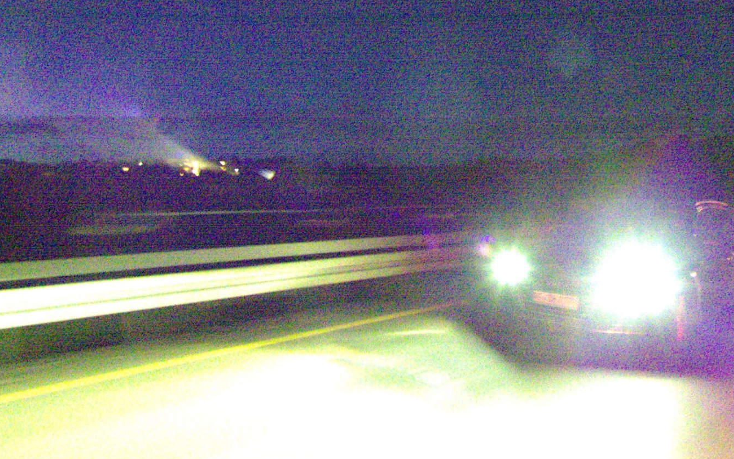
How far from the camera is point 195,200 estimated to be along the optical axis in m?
35.5

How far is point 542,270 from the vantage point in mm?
6161

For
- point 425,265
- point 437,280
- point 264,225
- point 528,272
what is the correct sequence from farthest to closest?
1. point 264,225
2. point 437,280
3. point 425,265
4. point 528,272

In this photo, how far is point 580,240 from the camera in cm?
655

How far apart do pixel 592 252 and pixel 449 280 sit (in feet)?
18.3

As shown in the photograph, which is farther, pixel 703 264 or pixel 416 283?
pixel 416 283

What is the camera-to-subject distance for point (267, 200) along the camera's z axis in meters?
18.2

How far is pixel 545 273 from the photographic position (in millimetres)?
6221

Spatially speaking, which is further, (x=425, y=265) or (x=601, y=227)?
(x=425, y=265)

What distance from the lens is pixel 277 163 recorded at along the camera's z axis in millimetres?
18432

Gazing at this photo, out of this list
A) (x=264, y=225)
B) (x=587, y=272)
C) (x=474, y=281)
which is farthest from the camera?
(x=264, y=225)

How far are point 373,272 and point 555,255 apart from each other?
2.36 metres

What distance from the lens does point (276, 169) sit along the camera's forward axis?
2109cm

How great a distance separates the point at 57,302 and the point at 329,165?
69105mm

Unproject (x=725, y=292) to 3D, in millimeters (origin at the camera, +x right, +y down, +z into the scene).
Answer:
(4124, 687, 6640)

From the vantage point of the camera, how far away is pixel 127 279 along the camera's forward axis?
6923mm

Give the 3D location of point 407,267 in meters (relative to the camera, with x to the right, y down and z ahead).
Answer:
(0.56, 0.51, 7.83)

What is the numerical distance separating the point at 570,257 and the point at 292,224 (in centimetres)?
1347

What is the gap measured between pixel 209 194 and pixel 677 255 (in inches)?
1309

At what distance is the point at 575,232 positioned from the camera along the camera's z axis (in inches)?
280

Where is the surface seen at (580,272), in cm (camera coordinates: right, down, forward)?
(215, 41, 574)

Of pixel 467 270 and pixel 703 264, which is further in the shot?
pixel 467 270

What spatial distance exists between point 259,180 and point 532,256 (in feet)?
40.9
